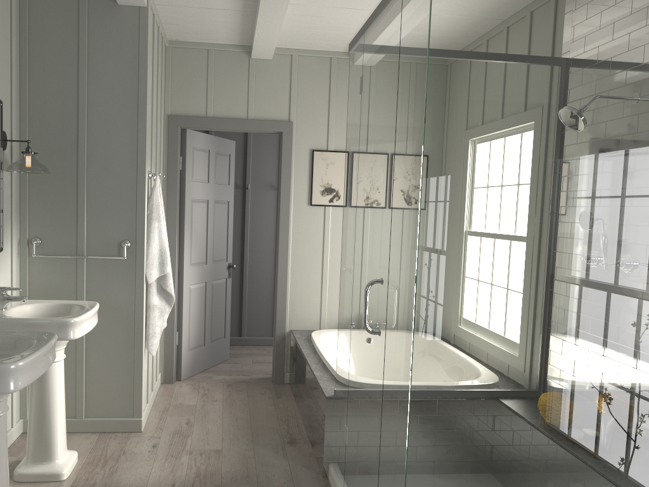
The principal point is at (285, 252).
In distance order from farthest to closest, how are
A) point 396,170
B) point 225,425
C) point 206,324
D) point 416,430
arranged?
point 206,324 > point 225,425 > point 396,170 > point 416,430

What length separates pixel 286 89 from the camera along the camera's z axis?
4.58 meters

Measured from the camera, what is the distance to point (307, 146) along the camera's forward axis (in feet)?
15.2

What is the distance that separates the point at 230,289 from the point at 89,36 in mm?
2670

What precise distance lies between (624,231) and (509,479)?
0.93 meters

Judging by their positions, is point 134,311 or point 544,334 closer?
point 544,334

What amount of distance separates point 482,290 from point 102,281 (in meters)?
2.48

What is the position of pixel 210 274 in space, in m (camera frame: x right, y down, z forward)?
(-0.68, 0.20, 5.04)

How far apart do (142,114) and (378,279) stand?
203cm

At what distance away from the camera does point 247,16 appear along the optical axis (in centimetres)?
383

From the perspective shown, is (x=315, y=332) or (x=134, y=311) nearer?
(x=134, y=311)

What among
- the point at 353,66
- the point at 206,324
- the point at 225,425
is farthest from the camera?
the point at 206,324

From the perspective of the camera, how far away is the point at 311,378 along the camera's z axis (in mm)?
3595

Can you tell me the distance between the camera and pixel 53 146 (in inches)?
136

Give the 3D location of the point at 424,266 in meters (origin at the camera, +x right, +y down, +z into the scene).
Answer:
(0.46, 0.05, 1.84)

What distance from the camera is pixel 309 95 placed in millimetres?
4604

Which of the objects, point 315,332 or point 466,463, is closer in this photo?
point 466,463

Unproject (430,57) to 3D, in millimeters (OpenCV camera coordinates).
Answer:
(463, -619, 1781)

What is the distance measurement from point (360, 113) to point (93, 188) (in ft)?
5.84

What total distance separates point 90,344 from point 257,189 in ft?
9.27

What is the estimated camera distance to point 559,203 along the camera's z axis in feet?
6.12

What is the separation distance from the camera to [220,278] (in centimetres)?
521

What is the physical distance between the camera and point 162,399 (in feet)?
14.0
